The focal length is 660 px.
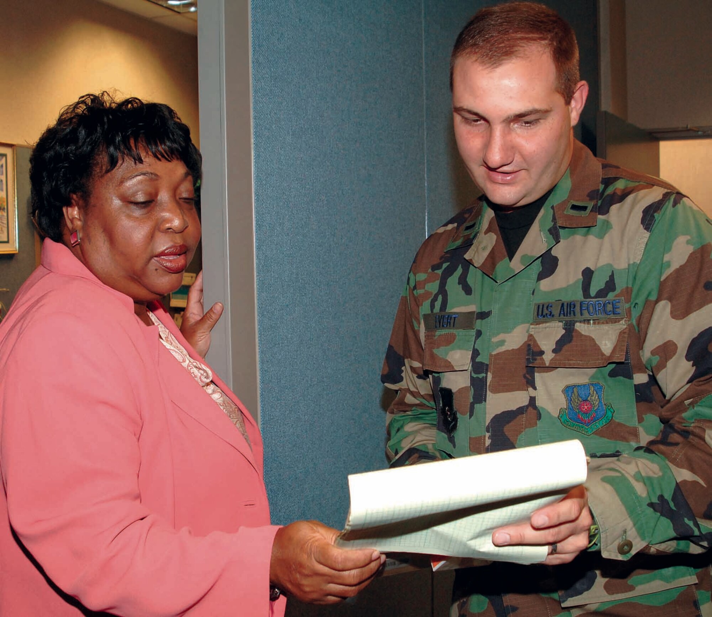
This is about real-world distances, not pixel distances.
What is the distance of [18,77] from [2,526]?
2.62 meters

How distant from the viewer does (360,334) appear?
1.89m

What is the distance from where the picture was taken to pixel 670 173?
5.08 metres

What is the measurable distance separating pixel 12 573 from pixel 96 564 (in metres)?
0.19

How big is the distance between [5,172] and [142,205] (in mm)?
2179

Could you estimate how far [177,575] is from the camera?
91cm

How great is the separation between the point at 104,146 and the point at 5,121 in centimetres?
222

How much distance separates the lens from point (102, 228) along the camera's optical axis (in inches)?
42.6

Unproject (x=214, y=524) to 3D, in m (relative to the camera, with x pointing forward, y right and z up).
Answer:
(1.12, -0.24, -0.37)

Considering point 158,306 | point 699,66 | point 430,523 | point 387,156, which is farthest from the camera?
point 699,66

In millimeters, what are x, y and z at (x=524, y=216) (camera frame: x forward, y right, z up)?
(1352, 347, 189)

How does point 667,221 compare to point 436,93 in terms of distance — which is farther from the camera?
point 436,93

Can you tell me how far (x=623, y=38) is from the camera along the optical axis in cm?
446

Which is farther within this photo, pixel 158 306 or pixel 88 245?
pixel 158 306

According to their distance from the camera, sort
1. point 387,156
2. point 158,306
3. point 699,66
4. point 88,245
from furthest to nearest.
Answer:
point 699,66 → point 387,156 → point 158,306 → point 88,245

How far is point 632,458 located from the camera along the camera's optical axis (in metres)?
1.06

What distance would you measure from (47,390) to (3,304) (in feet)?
7.16

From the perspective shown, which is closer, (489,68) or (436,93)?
(489,68)

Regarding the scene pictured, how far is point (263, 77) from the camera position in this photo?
5.18 feet

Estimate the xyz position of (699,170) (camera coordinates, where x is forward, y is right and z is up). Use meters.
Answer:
(4.98, 2.60, 1.05)

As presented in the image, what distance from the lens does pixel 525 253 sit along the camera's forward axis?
1.30 meters

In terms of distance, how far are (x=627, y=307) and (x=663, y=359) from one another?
119 mm

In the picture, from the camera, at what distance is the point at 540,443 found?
1.23 meters
